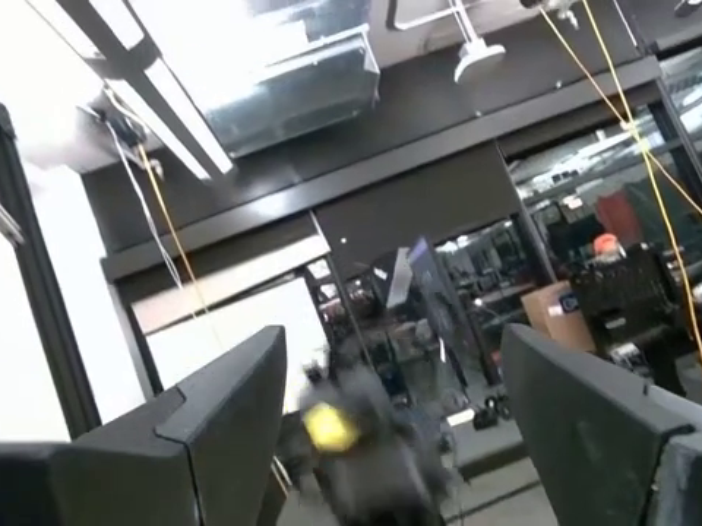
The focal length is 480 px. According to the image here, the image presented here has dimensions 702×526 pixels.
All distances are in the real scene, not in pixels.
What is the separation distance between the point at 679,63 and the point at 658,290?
9.433 feet

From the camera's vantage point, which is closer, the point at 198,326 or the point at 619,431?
the point at 619,431

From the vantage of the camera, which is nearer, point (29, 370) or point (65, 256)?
point (29, 370)

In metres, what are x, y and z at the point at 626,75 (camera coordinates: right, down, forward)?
(2.289, -1.561, 3.907)

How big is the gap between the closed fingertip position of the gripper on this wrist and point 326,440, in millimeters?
207

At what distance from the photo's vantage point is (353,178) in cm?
387.3

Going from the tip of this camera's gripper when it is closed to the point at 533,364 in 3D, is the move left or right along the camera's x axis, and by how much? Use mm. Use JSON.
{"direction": "right", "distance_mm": 23}

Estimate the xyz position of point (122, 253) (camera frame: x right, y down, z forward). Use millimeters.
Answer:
(-1856, -77, 3877)

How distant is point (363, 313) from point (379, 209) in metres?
0.85

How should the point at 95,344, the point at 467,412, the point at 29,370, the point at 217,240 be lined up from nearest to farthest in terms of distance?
the point at 467,412
the point at 29,370
the point at 95,344
the point at 217,240

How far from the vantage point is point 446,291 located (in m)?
1.25

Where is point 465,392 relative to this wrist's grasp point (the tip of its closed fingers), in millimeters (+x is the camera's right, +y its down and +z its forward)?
(355, 394, 1408)

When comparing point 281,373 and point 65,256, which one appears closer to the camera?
point 281,373

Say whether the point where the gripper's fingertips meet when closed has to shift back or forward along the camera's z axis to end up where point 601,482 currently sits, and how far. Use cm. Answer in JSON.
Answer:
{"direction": "back", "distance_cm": 3.9}

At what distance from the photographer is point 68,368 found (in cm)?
68.1

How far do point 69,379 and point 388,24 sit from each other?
347.1cm

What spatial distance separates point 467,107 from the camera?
12.899 feet

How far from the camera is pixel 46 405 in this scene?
2892mm

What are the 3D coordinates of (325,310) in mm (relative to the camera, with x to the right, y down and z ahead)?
(-198, 371, 3739)

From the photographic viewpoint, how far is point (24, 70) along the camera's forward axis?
2.91 meters

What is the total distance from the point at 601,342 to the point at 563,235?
161.5 centimetres

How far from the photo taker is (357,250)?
3.82 metres

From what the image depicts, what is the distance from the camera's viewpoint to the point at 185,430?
6.1cm

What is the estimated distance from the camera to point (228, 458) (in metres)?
0.07

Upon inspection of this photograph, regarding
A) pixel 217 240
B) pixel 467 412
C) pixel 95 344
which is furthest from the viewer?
pixel 217 240

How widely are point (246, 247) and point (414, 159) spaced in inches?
60.57
